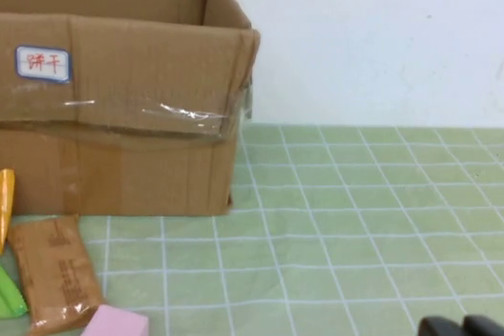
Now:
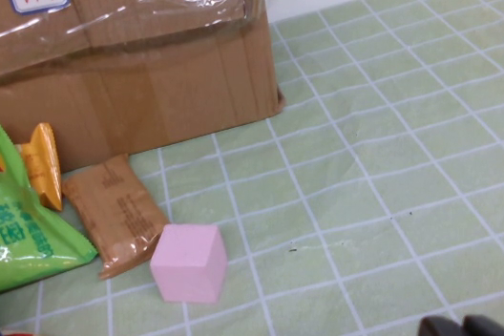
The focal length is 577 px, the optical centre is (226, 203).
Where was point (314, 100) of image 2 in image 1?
[258, 211]
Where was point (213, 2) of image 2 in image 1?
[195, 116]
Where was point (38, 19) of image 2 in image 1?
[36, 85]
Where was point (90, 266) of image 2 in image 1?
[16, 321]
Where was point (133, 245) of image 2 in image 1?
[64, 312]
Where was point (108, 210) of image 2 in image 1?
[48, 270]
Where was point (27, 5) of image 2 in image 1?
[29, 71]
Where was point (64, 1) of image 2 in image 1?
[64, 78]
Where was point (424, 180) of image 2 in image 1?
[332, 317]
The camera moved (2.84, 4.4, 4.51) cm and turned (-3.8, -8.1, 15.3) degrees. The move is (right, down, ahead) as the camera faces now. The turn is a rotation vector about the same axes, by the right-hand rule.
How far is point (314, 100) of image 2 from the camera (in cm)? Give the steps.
Match in image 1: (258, 211)
Lens distortion: small
With the camera's turn undone = (258, 211) rotated by (3.8, 8.1, -15.3) degrees = (336, 153)
Parallax in y = 153 - 100 = 53 px
Pixels from centre = 153 - 203 = -50 px
Depth = (focal length * move down - pixels from centre * move ahead) / parallax = (577 * 4.4 - (-50) * 4.51) / 53 = (2538.8 - (-225.5)) / 53 = 2764.3 / 53 = 52.2 cm
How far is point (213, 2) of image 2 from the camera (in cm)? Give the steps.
Match in image 1: (195, 116)
Lens distortion: small
With the camera's turn undone = (195, 116) rotated by (3.8, 8.1, -15.3) degrees = (249, 77)
Parallax in y = 77 - 2 = 75 px
Pixels from centre = 77 - 203 = -126 px
Depth = (focal length * move down - pixels from centre * move ahead) / parallax = (577 * 4.4 - (-126) * 4.51) / 75 = (2538.8 - (-568.26)) / 75 = 3107.06 / 75 = 41.4 cm
